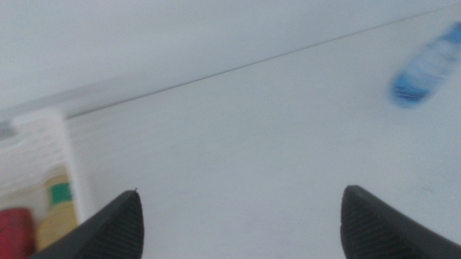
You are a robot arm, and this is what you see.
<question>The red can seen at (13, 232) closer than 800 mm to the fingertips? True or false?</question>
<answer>true</answer>
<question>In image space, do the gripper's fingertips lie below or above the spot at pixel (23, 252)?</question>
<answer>The gripper's fingertips appear above the spot at pixel (23, 252) in the photo.</answer>
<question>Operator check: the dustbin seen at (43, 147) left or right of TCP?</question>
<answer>Left, that's it.</answer>
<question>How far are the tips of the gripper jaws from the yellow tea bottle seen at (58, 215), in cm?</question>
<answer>That's about 37.2 cm.</answer>
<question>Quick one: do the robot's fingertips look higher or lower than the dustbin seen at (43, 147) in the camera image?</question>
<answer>In the camera image, the robot's fingertips appear lower than the dustbin seen at (43, 147).</answer>
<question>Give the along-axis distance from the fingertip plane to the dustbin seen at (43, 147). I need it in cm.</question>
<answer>28.8 cm from the fingertips.</answer>
